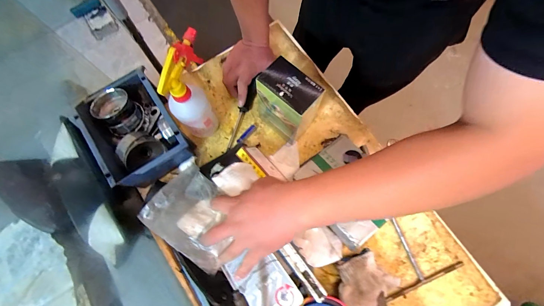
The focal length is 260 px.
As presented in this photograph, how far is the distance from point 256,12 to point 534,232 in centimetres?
193.4

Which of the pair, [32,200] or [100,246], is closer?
[100,246]

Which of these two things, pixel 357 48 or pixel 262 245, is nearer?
pixel 262 245

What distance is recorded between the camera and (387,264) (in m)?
0.550

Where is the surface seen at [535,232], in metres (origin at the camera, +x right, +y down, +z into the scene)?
(1.483, 0.449, 1.475)

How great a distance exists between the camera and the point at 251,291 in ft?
1.353

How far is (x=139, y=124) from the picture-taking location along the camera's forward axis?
55.0cm

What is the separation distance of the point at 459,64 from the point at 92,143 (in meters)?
1.802

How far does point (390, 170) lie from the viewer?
29.9 centimetres

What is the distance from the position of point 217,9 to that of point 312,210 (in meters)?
1.790

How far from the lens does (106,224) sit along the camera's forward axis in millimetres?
486

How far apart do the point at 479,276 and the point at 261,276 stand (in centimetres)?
47.5

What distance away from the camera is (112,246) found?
52.1 cm

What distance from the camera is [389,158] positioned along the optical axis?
1.000ft

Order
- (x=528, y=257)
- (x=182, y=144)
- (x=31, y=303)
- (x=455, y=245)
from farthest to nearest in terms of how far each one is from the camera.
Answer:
(x=528, y=257)
(x=31, y=303)
(x=455, y=245)
(x=182, y=144)

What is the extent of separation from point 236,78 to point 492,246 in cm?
176.5

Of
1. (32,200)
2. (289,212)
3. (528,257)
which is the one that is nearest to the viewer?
(289,212)

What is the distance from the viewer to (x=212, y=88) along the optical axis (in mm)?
631

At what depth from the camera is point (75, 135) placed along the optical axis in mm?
482

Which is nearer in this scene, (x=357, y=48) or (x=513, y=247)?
(x=357, y=48)

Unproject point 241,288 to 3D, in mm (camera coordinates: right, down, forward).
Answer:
(-49, 219, 424)

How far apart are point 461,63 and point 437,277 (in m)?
1.432

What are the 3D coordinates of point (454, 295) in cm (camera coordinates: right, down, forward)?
(37.4, 29.2, 53.7)
